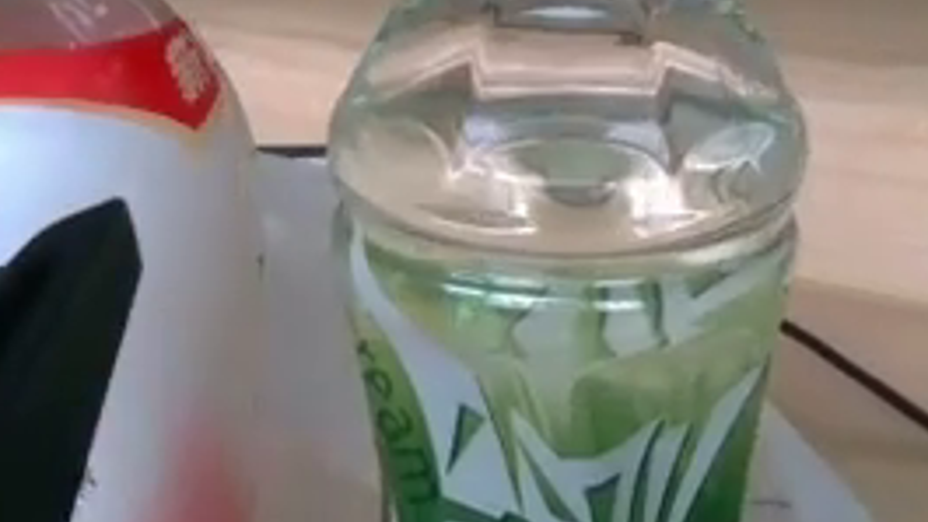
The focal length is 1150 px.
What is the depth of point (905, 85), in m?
0.474
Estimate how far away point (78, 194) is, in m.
0.173
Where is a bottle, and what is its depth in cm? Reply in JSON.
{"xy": [565, 127], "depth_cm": 13.4}
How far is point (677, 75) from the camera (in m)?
0.136
